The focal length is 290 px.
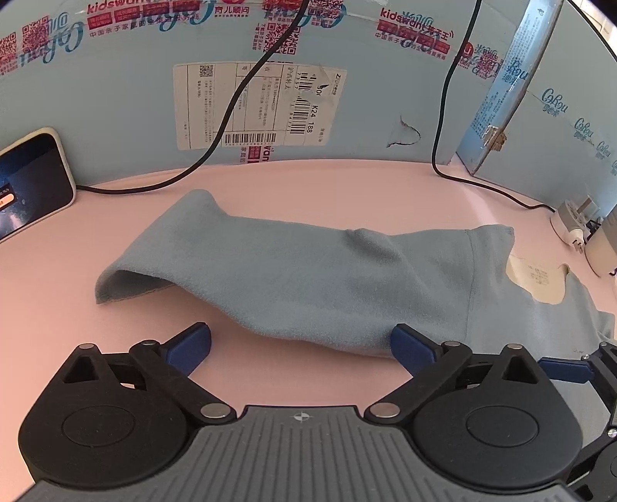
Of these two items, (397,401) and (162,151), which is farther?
(162,151)

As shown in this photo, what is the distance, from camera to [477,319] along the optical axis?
17.5cm

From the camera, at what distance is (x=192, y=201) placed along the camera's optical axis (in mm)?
172

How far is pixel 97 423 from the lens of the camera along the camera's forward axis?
0.05 metres

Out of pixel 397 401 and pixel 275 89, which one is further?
pixel 275 89

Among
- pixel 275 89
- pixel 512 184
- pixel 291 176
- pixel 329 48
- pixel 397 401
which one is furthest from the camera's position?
pixel 512 184

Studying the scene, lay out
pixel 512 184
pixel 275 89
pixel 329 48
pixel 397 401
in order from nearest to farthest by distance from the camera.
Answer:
1. pixel 397 401
2. pixel 329 48
3. pixel 275 89
4. pixel 512 184

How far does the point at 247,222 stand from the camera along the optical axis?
19.2 cm

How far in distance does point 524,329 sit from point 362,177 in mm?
200

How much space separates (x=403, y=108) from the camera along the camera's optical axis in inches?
8.75

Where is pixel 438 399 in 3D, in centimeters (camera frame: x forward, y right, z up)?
(6.0, 3.5, -3.6)

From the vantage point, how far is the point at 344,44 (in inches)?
6.42

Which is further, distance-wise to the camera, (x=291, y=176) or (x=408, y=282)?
(x=291, y=176)

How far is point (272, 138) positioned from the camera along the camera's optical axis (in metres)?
0.22

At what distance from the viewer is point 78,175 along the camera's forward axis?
180 mm

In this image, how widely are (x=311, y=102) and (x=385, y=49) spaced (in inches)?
2.96

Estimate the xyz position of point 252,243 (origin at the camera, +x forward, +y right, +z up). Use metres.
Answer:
(0.182, -0.030, 0.009)

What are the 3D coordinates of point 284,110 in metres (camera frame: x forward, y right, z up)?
(0.202, -0.011, 0.114)

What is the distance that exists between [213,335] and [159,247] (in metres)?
0.06

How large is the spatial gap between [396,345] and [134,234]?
18.0 cm

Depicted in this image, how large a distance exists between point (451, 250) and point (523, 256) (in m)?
0.13

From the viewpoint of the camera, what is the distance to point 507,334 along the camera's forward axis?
177 mm
